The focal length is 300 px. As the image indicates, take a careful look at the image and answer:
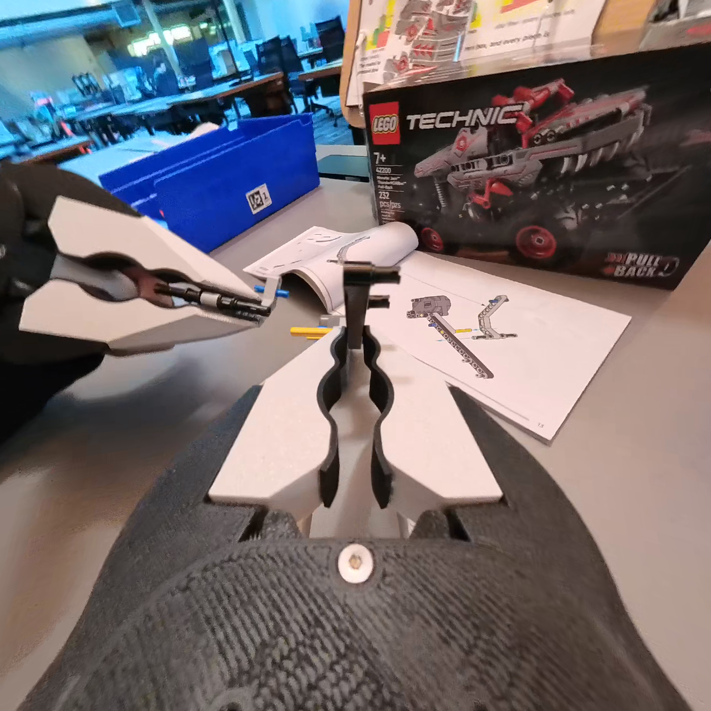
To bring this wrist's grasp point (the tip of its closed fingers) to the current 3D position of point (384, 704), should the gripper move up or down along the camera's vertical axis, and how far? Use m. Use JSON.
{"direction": "down", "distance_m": 0.057}

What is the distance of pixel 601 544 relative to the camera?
0.136 meters

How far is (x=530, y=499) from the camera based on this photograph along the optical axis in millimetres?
63

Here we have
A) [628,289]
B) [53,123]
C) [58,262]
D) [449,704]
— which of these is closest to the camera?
[449,704]

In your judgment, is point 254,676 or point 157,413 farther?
point 157,413

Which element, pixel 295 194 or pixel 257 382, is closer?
pixel 257 382

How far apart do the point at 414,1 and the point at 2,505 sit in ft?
1.965

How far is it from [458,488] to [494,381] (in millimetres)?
155

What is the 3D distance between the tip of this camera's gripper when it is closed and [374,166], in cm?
22.7

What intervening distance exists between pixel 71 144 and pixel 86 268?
3130mm

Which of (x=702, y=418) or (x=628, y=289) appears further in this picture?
(x=628, y=289)

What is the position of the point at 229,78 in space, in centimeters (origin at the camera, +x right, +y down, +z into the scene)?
(-172.6, -378.2, 407.0)

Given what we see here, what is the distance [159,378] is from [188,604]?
27.7cm

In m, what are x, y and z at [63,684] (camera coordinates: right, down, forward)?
(-0.040, 0.045, 0.041)

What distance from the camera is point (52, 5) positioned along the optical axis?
163.38 inches

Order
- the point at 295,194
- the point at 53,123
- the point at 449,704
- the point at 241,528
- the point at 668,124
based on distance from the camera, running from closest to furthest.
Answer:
the point at 449,704 < the point at 241,528 < the point at 668,124 < the point at 295,194 < the point at 53,123

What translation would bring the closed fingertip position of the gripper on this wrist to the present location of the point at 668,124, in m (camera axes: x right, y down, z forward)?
(0.183, -0.120, 0.021)

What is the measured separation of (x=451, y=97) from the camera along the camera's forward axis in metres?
0.224

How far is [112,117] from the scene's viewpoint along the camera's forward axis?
3.986m

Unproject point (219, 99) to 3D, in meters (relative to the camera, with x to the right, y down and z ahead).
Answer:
(-1.356, -2.549, 2.965)

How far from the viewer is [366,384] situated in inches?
8.81

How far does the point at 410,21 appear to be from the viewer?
0.333m

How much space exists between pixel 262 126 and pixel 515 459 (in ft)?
2.267

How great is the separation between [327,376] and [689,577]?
6.77 inches

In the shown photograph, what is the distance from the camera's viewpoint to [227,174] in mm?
413

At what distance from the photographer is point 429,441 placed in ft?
0.248

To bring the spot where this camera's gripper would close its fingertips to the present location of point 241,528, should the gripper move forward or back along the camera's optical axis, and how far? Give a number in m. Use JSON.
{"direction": "back", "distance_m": 0.095}
